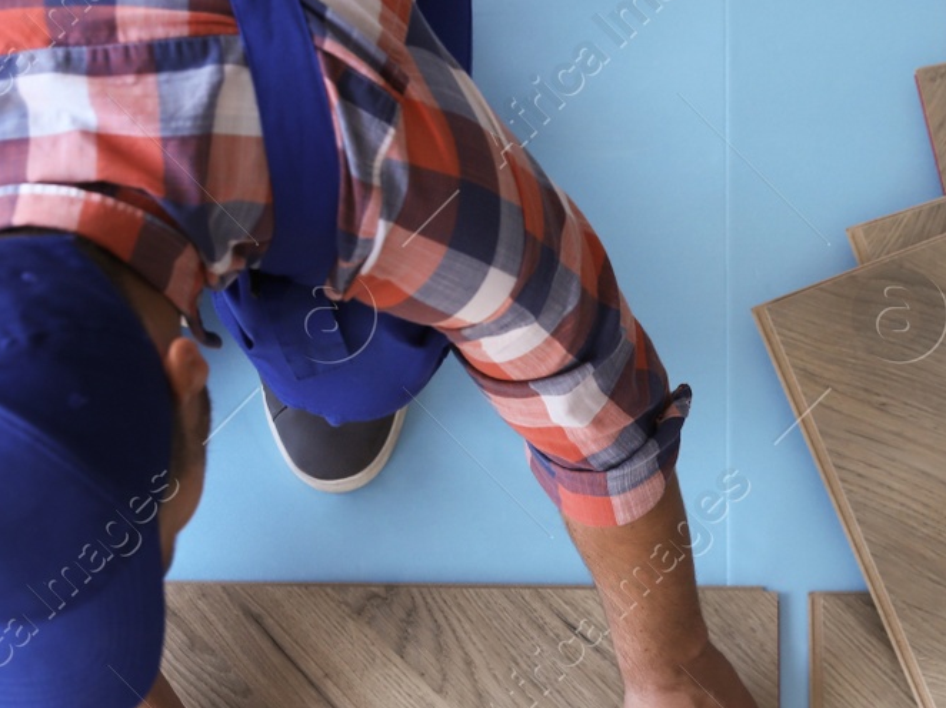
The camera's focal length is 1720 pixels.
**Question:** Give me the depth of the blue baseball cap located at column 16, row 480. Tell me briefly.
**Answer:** Maybe 32 inches.

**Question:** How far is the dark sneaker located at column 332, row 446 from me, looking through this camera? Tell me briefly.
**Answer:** Close to 56 inches.

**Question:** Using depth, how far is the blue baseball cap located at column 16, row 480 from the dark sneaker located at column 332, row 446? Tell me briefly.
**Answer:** Roughly 24 inches in a straight line.

